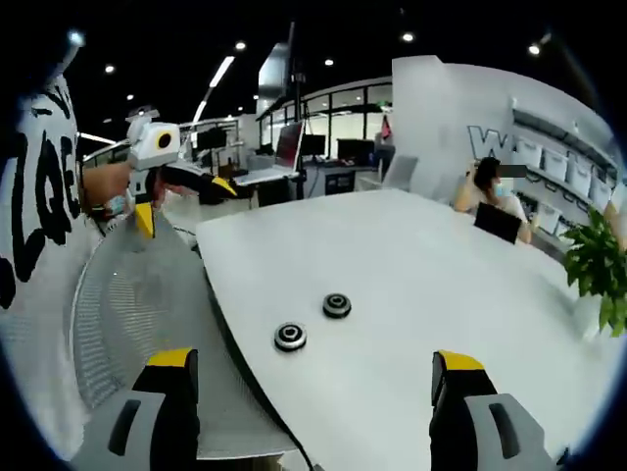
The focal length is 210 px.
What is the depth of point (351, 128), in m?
3.42
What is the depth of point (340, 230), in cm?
61.0
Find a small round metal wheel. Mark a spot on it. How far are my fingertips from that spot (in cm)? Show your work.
Where the fingertips would meet: at (321, 344), depth ≈ 12.5 cm
Small round metal wheel: at (336, 306), depth ≈ 29.3 cm
Ahead = object depth - fingertip depth = 29.3 - 12.5 = 16.8 cm
Right of the fingertips ≈ 2.6 cm
Down from the fingertips ≈ 2.2 cm
Distance = √(ahead² + right² + down²) = √(16.8² + 2.6² + 2.2²) = 17.1 cm
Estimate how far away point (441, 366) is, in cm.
8.5
